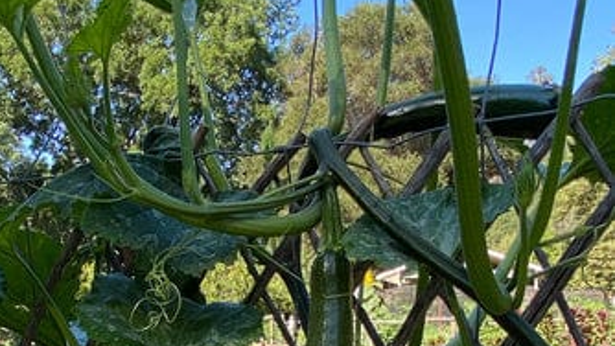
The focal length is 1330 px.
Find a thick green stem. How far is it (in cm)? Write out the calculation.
Location: (146, 192)
Opposite edges: (13, 37), (301, 232)
Apparent size = √((301 − 13)² + (232 − 37)²) = 348 px
Real size ≈ 27.9 cm
Depth = focal length × real size / apparent size = 1330 × 27.9 / 348 = 106.6 cm
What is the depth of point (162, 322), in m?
1.300
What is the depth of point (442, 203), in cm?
111.1
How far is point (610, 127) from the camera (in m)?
1.159
